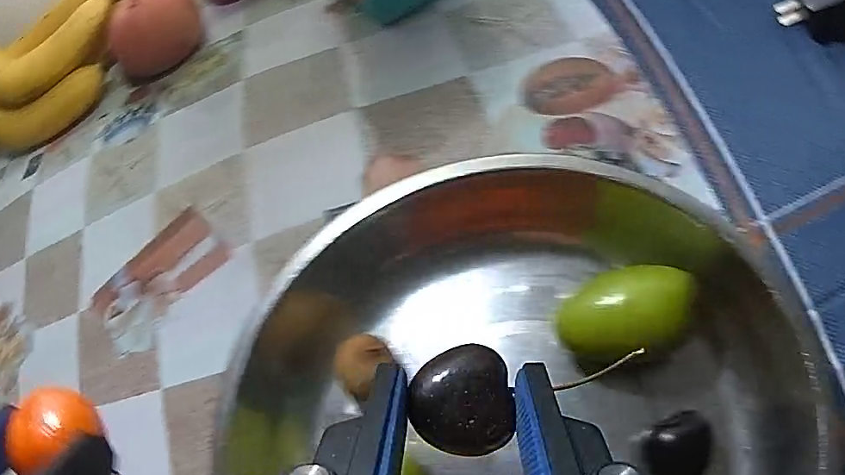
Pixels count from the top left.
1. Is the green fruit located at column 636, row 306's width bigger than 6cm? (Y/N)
N.
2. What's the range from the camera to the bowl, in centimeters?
23.1cm.
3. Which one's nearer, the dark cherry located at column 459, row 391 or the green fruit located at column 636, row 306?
The dark cherry.
